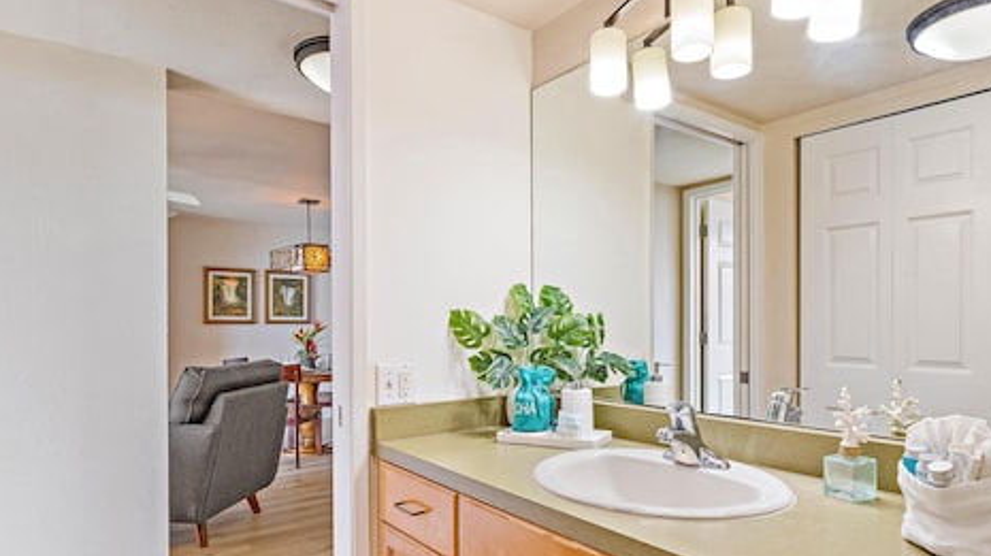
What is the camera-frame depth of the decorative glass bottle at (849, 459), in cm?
110.5
